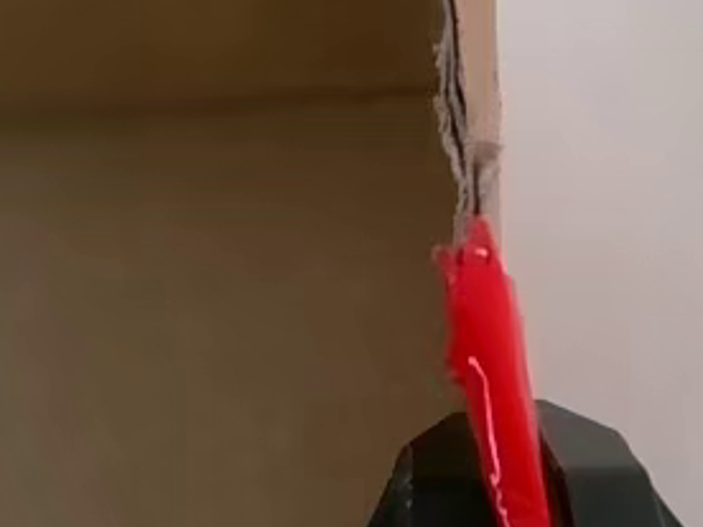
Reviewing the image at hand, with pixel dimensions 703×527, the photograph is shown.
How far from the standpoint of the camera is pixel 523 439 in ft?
0.216

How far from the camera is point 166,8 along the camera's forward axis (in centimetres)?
15.3

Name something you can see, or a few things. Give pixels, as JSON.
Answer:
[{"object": "red tape", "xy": [487, 357]}]

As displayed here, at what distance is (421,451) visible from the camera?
71mm

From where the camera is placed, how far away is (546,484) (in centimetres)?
6.8
